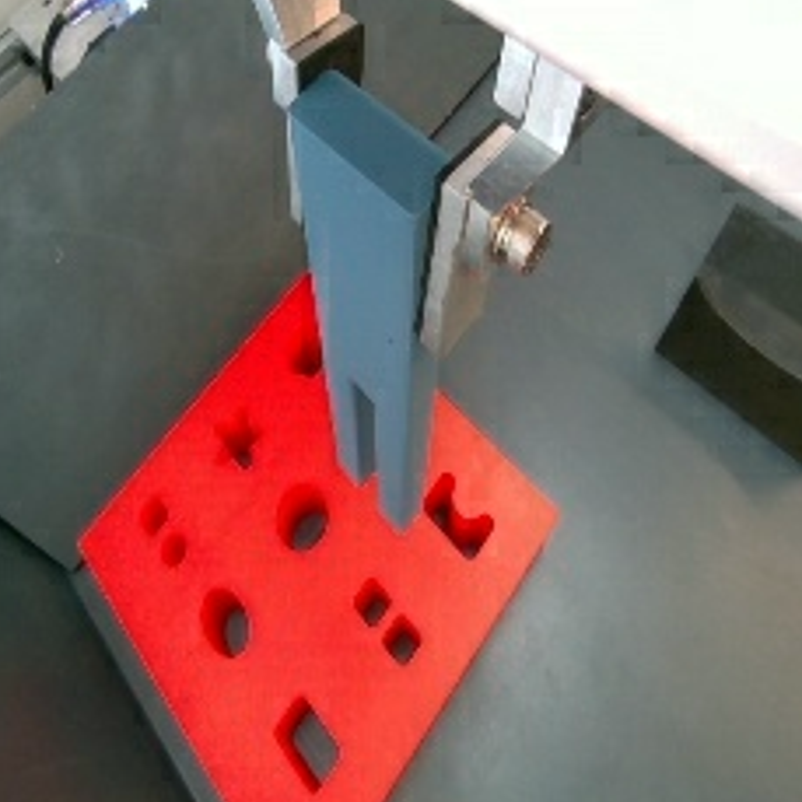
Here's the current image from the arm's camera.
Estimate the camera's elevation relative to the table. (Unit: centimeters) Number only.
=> 39.6
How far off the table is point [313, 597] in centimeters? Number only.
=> 4.8
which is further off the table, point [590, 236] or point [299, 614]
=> point [299, 614]
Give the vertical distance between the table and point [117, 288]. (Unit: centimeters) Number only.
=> 7.8
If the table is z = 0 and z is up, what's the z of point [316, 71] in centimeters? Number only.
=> 30.6
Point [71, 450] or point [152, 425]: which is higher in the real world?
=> point [71, 450]
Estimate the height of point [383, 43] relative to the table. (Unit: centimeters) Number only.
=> 6.4
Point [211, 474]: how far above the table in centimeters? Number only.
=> 4.9
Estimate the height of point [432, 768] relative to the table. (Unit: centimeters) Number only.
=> 0.0
